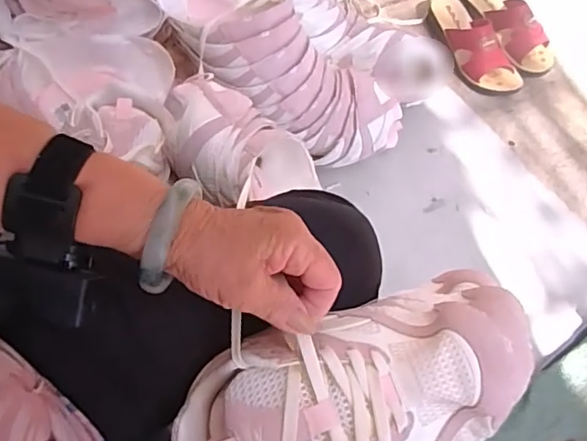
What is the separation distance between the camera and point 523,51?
0.918 m

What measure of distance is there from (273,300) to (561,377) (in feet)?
1.923

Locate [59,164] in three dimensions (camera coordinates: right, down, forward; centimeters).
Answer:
(-12.2, -3.0, 28.2)

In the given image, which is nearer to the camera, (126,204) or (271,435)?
(126,204)

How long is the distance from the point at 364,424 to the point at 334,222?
15.3cm

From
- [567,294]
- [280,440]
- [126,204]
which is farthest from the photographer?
[567,294]

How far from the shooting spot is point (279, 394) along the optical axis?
0.330 metres

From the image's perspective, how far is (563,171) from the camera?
2.855ft

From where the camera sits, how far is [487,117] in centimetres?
89.5

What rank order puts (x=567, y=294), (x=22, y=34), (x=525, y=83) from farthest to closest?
(x=525, y=83)
(x=567, y=294)
(x=22, y=34)

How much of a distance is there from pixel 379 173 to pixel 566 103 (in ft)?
1.217

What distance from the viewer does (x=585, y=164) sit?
2.868 feet

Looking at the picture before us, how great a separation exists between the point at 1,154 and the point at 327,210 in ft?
0.759

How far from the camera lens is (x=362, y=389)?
333 millimetres

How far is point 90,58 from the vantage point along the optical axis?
69.0cm

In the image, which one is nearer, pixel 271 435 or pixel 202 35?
pixel 271 435

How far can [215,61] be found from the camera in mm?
685

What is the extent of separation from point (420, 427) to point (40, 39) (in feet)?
2.054

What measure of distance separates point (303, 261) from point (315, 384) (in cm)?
7.7

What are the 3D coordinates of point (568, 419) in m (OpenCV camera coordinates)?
(0.356, 0.256, 0.712)

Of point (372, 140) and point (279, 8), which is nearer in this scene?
point (279, 8)

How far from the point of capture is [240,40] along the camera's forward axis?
668mm

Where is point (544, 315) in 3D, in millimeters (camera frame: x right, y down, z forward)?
(357, 133, 772)
